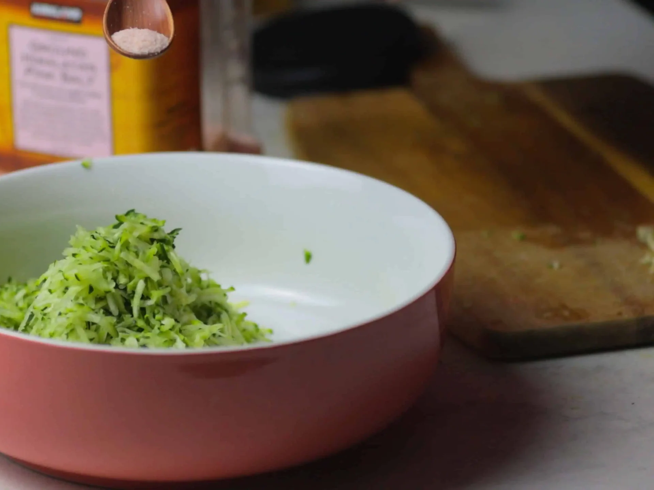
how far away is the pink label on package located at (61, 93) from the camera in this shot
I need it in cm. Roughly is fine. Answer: 89 centimeters
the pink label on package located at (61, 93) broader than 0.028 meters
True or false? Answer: true
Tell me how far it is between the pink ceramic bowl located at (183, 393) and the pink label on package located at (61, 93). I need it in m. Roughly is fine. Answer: 0.35 meters
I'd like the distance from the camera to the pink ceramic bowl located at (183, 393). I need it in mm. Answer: 578 millimeters
